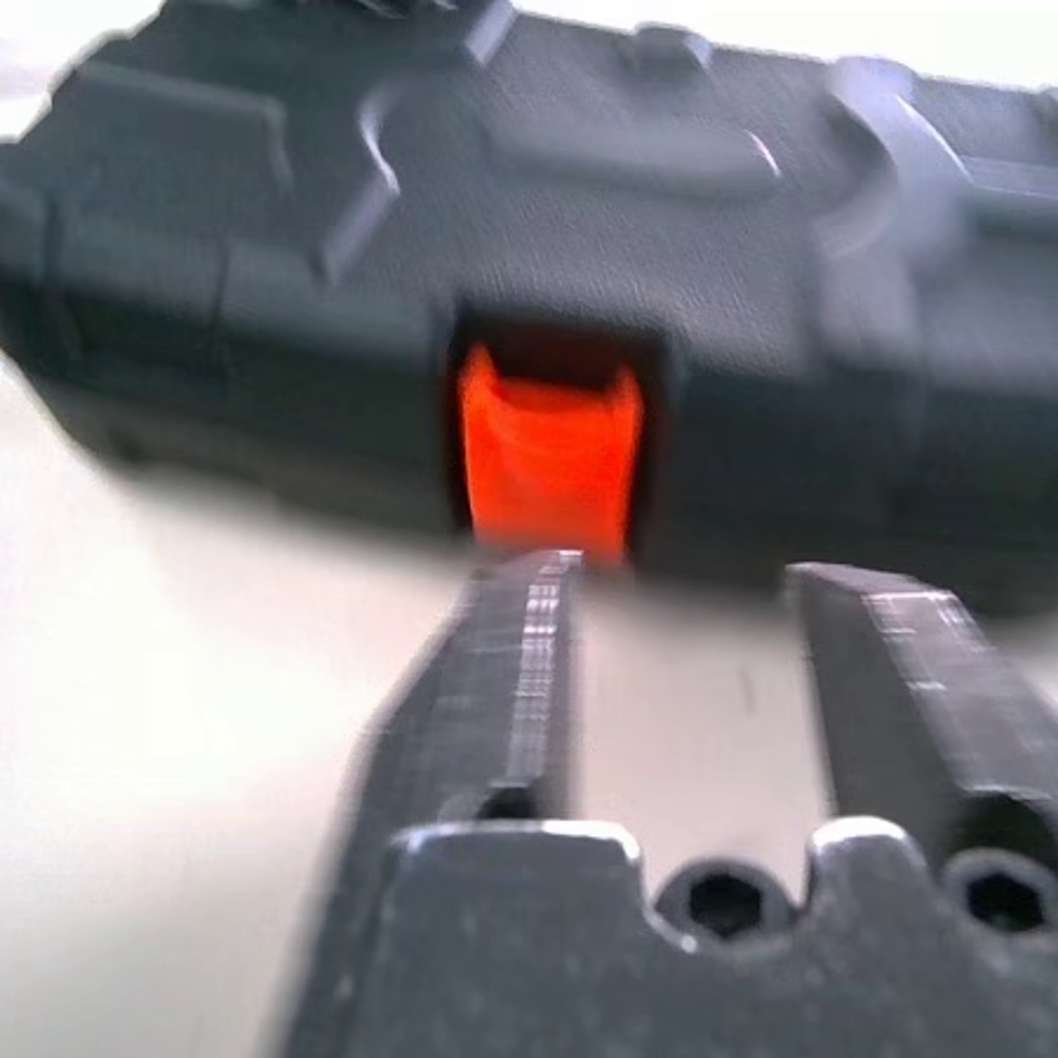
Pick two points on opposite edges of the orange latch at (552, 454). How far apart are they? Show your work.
Physical span ≈ 2.8 cm
Edges: (465, 441), (634, 468)
Span in pixels = √((634 - 465)² + (468 - 441)²) = 171 px
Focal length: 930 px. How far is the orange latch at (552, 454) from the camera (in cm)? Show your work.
Depth = focal length × physical span / span in pixels = 930 × 2.8 / 171 = 15.2 cm
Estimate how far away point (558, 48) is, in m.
0.191
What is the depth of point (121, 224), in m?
0.150
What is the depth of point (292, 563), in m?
0.177
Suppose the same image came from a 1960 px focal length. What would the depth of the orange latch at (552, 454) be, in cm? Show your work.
Depth = focal length × physical span / span in pixels = 1960 × 2.8 / 171 = 32.1 cm
